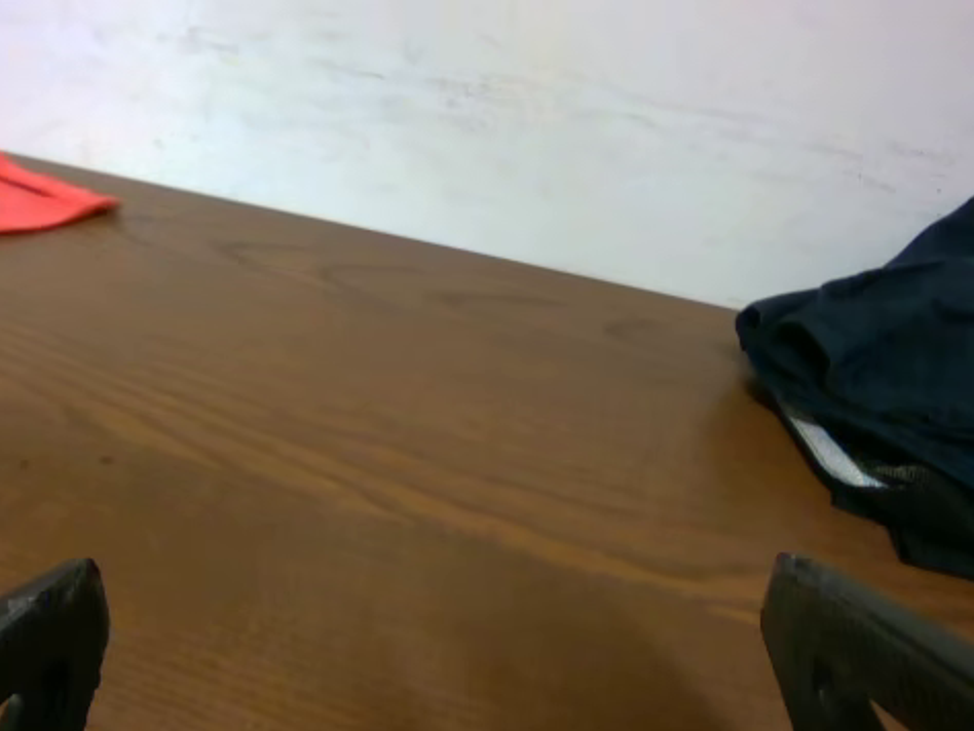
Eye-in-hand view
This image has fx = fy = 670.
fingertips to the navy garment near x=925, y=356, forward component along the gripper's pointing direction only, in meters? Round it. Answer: 0.31
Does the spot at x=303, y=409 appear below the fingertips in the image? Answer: no
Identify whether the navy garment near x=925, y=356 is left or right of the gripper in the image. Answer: right
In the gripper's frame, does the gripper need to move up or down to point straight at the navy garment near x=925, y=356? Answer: down
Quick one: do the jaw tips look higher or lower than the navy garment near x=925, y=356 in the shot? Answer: lower
